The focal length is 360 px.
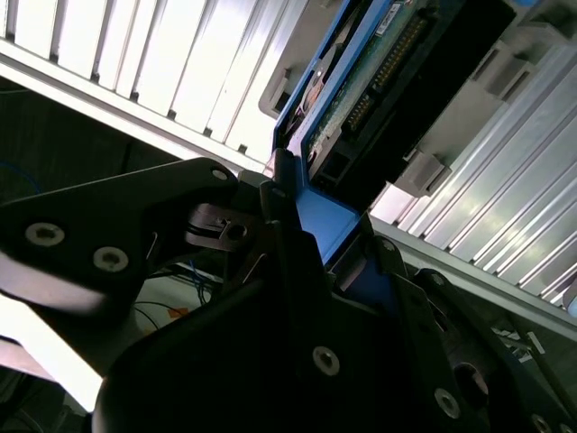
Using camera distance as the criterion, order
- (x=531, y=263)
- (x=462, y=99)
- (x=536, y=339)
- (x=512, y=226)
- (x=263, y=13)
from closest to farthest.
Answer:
(x=263, y=13) < (x=462, y=99) < (x=512, y=226) < (x=531, y=263) < (x=536, y=339)

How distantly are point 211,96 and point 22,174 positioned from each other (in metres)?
1.338

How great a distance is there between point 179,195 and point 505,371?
0.097 m

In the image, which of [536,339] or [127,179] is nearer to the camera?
[127,179]

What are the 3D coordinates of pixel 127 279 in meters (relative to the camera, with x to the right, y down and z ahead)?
(-0.030, 0.012, 0.067)

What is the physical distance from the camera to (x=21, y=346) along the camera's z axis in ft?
0.245

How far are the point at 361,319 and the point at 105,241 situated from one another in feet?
0.198

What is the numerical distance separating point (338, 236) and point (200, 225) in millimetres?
53

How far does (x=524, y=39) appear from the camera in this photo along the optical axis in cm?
31.2

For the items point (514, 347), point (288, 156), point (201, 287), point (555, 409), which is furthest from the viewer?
point (514, 347)

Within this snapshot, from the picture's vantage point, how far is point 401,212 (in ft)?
1.364

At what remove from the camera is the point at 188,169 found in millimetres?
105

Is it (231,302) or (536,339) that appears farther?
(536,339)

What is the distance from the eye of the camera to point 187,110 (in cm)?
36.3

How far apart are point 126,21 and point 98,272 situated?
13.29 inches

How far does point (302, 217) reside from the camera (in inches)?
5.17

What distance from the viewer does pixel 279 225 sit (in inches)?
3.82

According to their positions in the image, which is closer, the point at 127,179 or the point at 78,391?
the point at 78,391

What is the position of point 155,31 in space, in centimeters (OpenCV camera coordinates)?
(-12.2, -17.0, 32.6)

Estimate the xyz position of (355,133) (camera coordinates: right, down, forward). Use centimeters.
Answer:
(2.3, -2.7, 11.9)

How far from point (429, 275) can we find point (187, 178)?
0.086 m

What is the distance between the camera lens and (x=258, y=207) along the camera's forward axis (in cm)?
11.5

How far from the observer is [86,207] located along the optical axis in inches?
3.01
